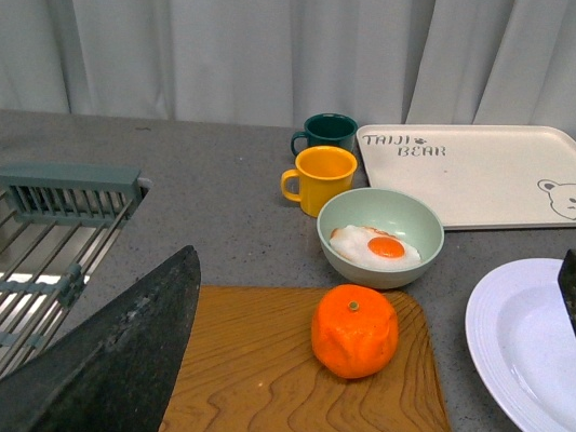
Going by the picture from the wrist, should the gripper shift up or shift down to point at the wooden board near column 252, row 376? Use a full sentence.
It has to go down to point at the wooden board near column 252, row 376.
Does reaching the wooden board near column 252, row 376 mean moving the hand left or right? Tell me briefly.
The answer is left.
Ignoring left-right and up-down, how far ahead of the fingers along the approach axis is the wooden board near column 252, row 376? Tell me briefly.
About 14.9 centimeters, forward only.
